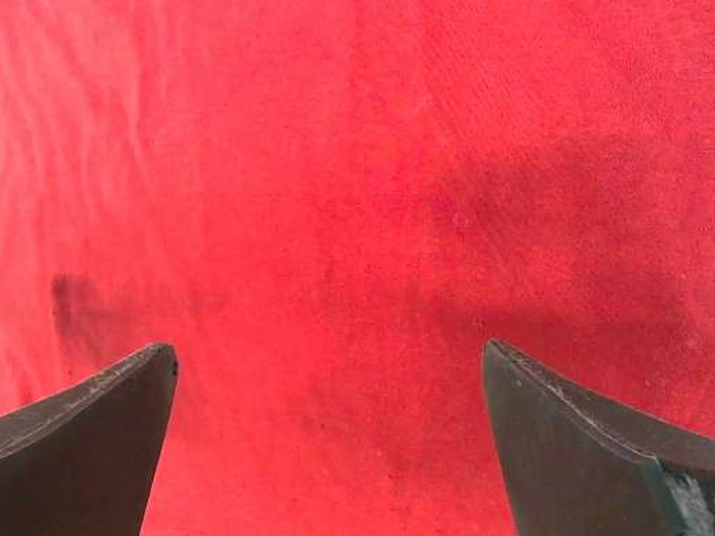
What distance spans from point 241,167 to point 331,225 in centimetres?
5.6

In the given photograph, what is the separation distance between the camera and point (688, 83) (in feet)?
0.536

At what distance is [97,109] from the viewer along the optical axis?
0.997ft

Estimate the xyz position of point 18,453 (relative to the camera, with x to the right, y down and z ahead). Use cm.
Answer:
(-5.0, 2.7, 7.7)

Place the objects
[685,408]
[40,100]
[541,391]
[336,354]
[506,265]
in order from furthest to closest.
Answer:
[40,100] > [336,354] > [506,265] > [685,408] > [541,391]

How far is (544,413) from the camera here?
0.102 metres

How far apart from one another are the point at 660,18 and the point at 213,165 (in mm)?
192

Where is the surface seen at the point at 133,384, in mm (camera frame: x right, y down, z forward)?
(-50, 26, 119)

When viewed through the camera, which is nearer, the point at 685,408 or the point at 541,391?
the point at 541,391

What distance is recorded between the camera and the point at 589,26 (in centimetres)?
17.5

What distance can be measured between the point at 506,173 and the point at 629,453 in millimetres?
136

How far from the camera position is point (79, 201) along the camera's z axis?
32.5 cm

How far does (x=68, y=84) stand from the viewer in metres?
0.315

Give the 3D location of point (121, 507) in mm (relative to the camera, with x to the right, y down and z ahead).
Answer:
(-50, 50, 111)

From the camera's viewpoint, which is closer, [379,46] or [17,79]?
[379,46]

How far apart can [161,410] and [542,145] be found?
5.78 inches

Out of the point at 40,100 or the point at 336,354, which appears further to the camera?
the point at 40,100

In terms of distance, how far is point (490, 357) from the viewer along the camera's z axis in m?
0.141

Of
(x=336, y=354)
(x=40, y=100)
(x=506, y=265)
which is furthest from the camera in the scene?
(x=40, y=100)

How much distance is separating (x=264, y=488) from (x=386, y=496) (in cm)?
7.4

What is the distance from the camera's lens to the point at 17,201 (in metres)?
0.361

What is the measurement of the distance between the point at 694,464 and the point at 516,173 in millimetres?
142

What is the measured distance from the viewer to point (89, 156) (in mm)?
314
